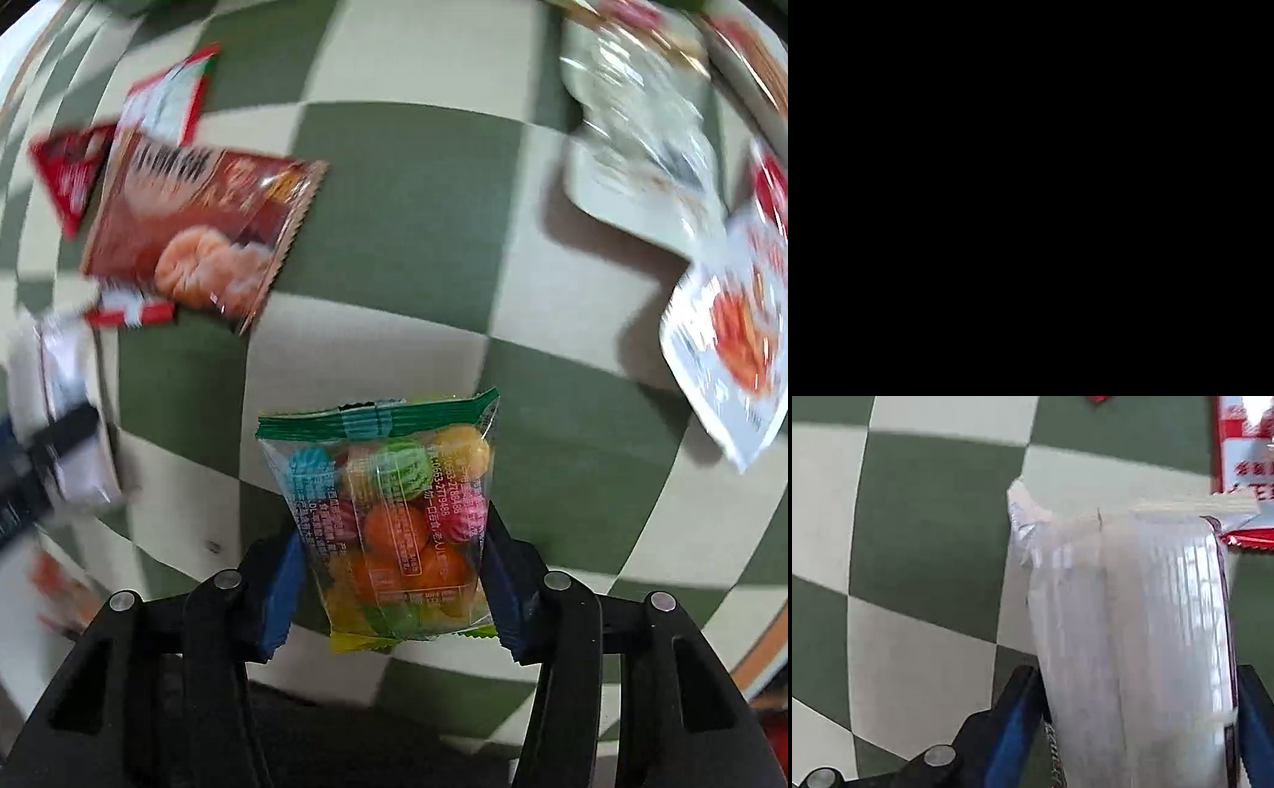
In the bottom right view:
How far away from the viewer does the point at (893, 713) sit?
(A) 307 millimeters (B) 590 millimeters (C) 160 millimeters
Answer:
C
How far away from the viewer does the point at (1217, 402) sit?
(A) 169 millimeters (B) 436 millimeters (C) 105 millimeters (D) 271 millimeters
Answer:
C
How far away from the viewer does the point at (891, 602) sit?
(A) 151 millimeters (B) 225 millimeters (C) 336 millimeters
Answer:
A
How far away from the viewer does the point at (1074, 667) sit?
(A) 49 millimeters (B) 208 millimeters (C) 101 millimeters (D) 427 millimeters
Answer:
C
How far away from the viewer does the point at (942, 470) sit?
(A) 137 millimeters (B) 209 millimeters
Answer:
A
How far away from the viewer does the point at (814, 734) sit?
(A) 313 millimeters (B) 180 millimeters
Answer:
B
